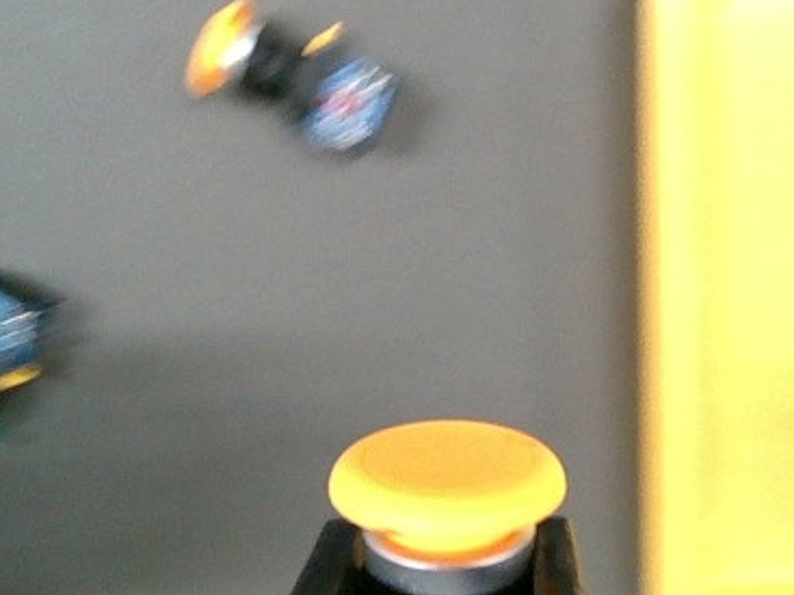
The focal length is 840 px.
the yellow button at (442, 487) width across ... 0.040m.
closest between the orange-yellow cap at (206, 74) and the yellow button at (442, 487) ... The yellow button.
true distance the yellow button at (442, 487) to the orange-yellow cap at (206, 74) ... 0.260m.
